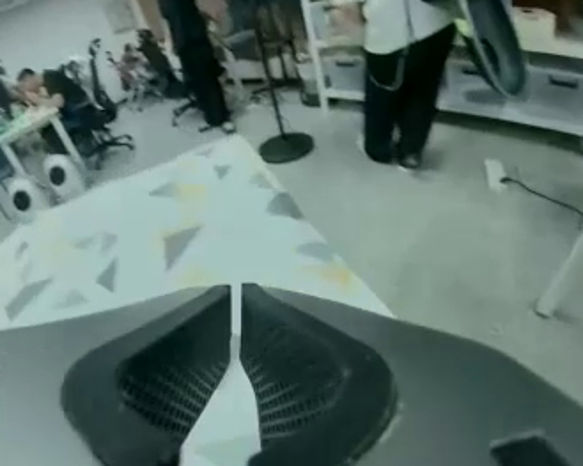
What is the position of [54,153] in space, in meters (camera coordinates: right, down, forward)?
(-2.240, -0.632, 1.846)

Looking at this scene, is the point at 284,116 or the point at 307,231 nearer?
the point at 307,231

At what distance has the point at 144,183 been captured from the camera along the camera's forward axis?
21.99 inches

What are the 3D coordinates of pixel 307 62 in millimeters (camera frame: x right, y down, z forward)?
(195, -1465, 2056)

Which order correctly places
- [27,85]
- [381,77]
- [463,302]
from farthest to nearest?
[27,85], [381,77], [463,302]

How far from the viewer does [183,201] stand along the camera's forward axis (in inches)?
19.23

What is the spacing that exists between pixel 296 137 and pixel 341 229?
937 mm

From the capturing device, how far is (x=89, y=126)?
198.0 cm

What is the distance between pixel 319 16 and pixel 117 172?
2.219 meters

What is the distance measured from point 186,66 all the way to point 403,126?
69.14 inches

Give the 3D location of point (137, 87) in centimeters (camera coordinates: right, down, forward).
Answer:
(-252.2, -231.8, 346.7)

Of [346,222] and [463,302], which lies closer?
[463,302]

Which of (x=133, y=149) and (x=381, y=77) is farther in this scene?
(x=133, y=149)

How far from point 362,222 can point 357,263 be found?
231 millimetres

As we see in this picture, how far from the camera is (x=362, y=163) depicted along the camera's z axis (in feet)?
5.255

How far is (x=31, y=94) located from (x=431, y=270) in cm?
326.1

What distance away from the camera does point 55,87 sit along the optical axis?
1.588 meters

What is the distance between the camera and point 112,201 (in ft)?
1.733

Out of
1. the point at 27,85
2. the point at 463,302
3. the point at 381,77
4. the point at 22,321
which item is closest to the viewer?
the point at 22,321

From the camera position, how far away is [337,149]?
1756mm

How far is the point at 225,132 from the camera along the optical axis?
226.7 cm

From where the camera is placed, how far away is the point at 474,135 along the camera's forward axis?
1.578 meters

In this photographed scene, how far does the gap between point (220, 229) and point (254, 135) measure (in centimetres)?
188.3
